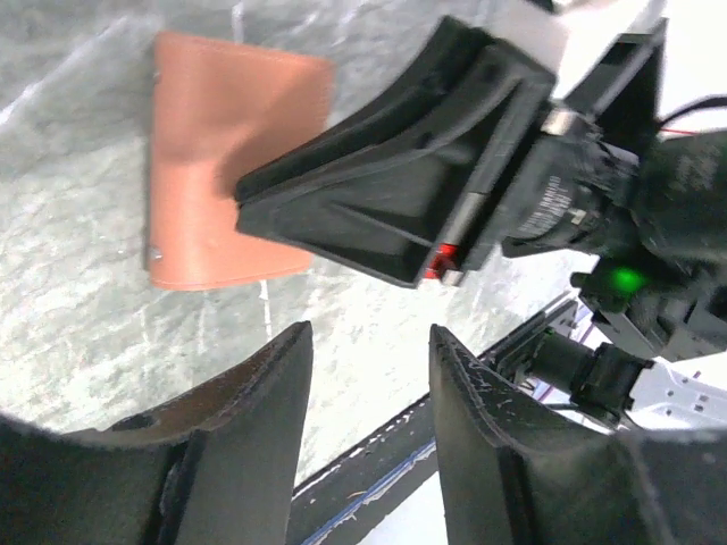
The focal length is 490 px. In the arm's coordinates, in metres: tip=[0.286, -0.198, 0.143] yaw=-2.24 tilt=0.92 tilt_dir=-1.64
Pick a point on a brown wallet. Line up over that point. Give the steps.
Brown wallet: pixel (241, 95)
Going straight down, the gripper lands at: (203, 248)
Offset right in the image ~ 0.024 m
Offset up in the image ~ 0.062 m
Image right, in the arm's axes = (cos(yaw), sin(yaw)) = (cos(-2.24), sin(-2.24)) = (-0.620, -0.784)
Image up, in the arm's axes = (-sin(yaw), cos(yaw)) = (0.784, -0.620)
Move = offset right * image right + offset up * image up = 0.024 * (-0.620, -0.784) + 0.062 * (0.784, -0.620) = (0.034, -0.057) m
Goal = tip + move = (0.286, -0.198) + (0.034, -0.057) = (0.320, -0.255) m
Distance to move = sqrt(0.034**2 + (-0.057)**2) = 0.066 m
Lined up to begin with (within 0.02 m)? 0.066 >= 0.02, so no
